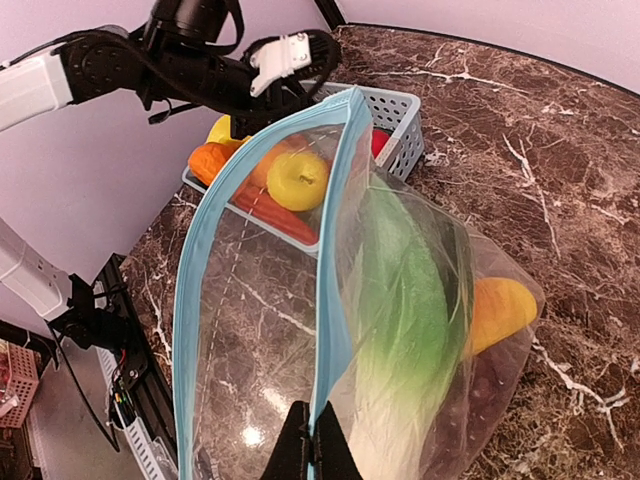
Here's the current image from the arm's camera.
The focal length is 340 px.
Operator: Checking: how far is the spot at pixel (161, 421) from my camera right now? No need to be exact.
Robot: 40 centimeters.
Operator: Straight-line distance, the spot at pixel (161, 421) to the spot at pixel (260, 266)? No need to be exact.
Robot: 26 centimeters.
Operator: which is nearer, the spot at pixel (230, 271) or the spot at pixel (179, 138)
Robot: The spot at pixel (230, 271).
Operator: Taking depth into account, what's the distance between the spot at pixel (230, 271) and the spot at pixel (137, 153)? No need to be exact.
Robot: 33 centimeters.
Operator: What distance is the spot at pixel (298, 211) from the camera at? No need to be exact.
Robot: 39 centimeters.
